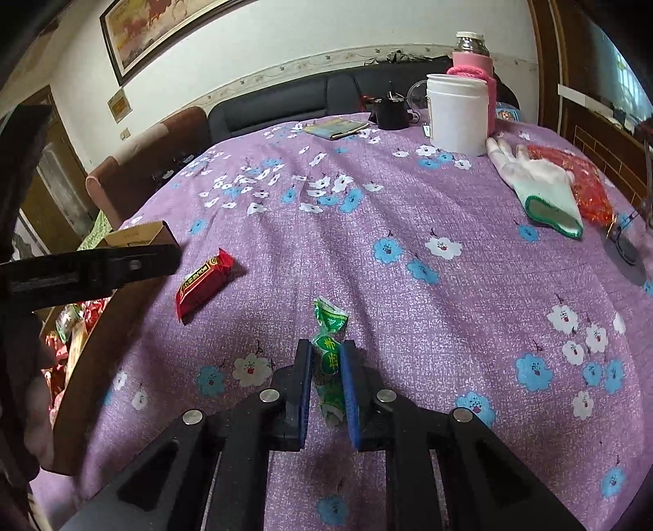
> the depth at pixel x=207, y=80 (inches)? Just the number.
46.8
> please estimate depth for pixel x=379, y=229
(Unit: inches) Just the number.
7.2
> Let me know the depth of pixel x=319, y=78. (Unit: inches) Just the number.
40.4
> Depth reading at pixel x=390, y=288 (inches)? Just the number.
6.0
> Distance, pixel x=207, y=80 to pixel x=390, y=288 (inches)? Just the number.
76.8
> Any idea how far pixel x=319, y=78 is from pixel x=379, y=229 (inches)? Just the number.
53.4
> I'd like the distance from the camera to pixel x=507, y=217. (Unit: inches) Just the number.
6.7
